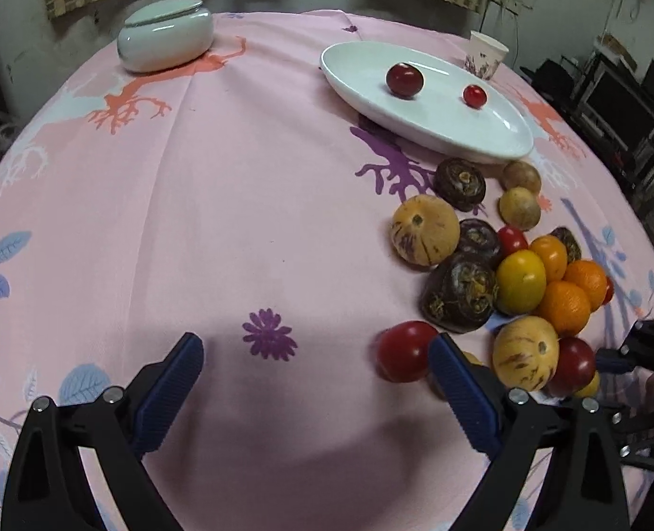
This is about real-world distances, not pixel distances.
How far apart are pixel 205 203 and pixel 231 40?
12.66 inches

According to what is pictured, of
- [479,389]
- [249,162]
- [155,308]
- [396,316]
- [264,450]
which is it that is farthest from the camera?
[249,162]

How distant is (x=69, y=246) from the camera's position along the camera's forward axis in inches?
5.23

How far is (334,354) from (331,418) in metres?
0.032

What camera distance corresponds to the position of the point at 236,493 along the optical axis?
96mm

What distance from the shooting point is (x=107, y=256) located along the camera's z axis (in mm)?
137

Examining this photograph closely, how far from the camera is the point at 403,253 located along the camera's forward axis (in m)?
0.165

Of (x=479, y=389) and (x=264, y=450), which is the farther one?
(x=264, y=450)

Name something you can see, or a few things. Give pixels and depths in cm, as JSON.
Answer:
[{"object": "dark red plum", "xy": [404, 81], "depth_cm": 25.6}, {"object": "pale lidded ceramic jar", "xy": [165, 40], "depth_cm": 22.9}, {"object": "white oval plate", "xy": [448, 127], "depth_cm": 26.2}, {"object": "paper cup", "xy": [486, 54], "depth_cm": 33.0}, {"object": "red tomato", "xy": [403, 350], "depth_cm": 12.5}, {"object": "cherry tomato", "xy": [475, 95], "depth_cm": 28.9}]

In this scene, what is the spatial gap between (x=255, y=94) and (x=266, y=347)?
232 millimetres

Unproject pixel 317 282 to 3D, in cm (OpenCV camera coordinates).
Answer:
(-0.5, 0.9, 15.7)

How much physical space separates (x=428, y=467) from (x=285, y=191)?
0.184 metres

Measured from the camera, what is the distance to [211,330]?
13.2 centimetres

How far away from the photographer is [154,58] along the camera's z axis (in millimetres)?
242

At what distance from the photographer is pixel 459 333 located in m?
0.156

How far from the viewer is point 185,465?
9.7 centimetres

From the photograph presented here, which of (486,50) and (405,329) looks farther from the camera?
(486,50)

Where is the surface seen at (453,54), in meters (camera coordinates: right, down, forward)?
(0.257, -0.410, 0.424)
